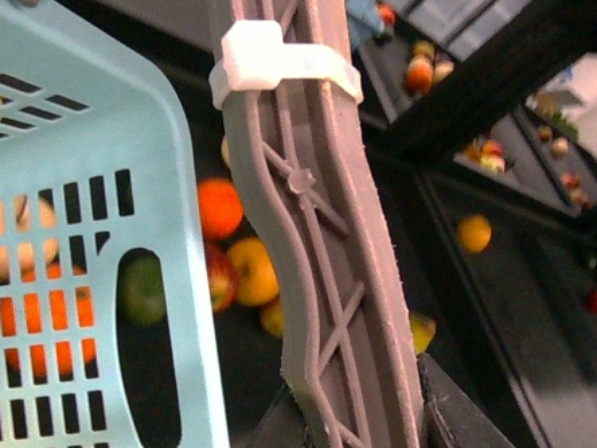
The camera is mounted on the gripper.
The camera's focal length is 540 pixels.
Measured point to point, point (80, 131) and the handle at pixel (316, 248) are 223 mm apart.
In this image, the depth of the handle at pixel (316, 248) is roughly 73 mm.
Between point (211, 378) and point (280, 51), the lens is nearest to point (280, 51).
